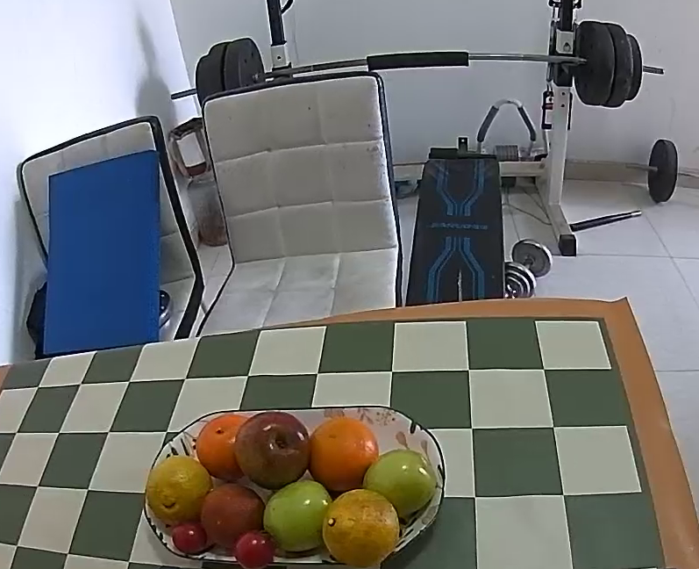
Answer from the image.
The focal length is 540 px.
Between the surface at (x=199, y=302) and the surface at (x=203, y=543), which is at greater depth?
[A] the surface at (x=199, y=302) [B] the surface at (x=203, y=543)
[A] the surface at (x=199, y=302)
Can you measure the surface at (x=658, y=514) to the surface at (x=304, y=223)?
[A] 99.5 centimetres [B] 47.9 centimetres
[A] 99.5 centimetres
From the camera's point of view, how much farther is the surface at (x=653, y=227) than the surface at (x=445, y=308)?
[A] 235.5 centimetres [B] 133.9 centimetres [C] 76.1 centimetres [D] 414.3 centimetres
[B] 133.9 centimetres
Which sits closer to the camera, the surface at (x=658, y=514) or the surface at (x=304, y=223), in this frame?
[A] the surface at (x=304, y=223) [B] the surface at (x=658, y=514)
[B] the surface at (x=658, y=514)
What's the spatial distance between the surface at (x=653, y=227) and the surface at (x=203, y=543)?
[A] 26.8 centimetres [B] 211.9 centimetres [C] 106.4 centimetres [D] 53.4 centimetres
[B] 211.9 centimetres
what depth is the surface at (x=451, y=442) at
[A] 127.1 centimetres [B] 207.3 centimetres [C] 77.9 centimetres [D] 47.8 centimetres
[D] 47.8 centimetres
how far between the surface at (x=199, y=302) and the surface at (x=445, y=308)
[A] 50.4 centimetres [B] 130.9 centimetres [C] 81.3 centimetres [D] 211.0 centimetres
[C] 81.3 centimetres
